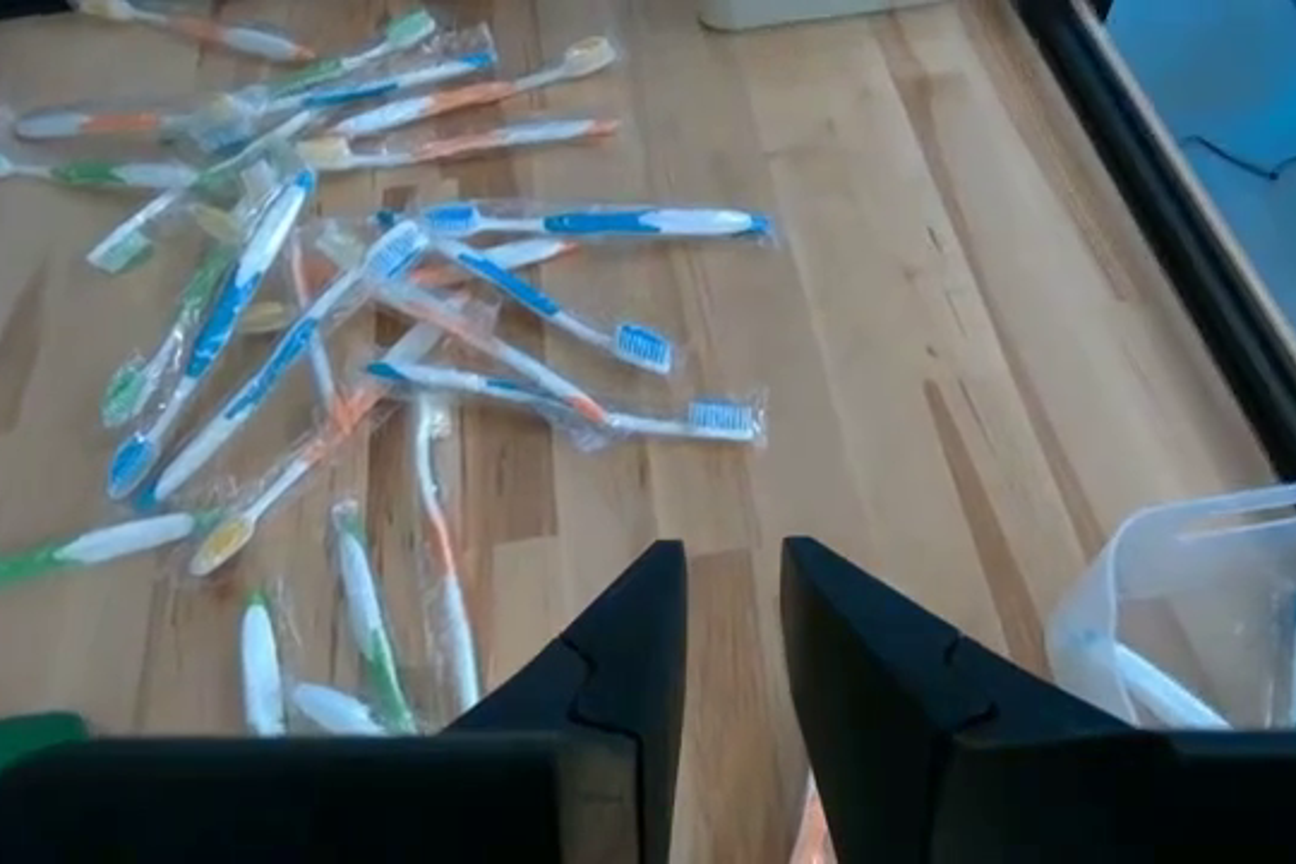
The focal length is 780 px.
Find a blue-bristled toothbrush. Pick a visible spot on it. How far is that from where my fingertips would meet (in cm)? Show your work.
Where the fingertips would meet: pixel (745, 562), depth: about 10.9 cm
Blue-bristled toothbrush: pixel (135, 457), depth: about 36.2 cm
Forward = object depth - fingertip depth = 36.2 - 10.9 = 25.3 cm
Right of the fingertips: about -26.3 cm
Down from the fingertips: about -0.6 cm
Straight-line distance = sqrt(forward^2 + right^2 + down^2) = sqrt(25.3^2 + (-26.3)^2 + (-0.6)^2) = 36.5 cm
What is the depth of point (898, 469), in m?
0.351
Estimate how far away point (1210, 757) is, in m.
0.034
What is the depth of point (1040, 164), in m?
0.432
